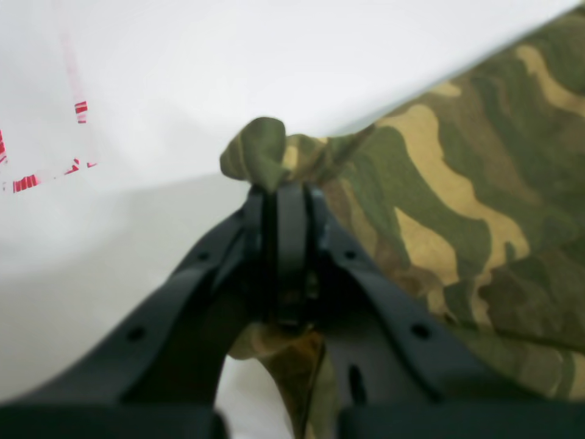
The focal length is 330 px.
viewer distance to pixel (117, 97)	21.6 centimetres
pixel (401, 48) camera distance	16.8 centimetres
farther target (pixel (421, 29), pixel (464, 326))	Pixel (421, 29)
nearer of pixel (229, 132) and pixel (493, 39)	Pixel (493, 39)
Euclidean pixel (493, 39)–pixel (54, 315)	30.2 centimetres
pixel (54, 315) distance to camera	21.9 centimetres
